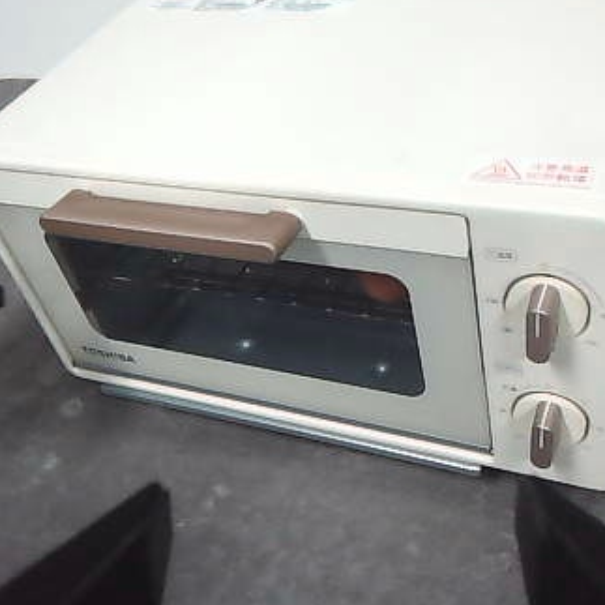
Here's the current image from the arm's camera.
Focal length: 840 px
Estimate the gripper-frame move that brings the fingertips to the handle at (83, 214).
Left by 127 millimeters, down by 37 millimeters, forward by 300 millimeters.
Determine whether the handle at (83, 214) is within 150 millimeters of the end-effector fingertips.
No.
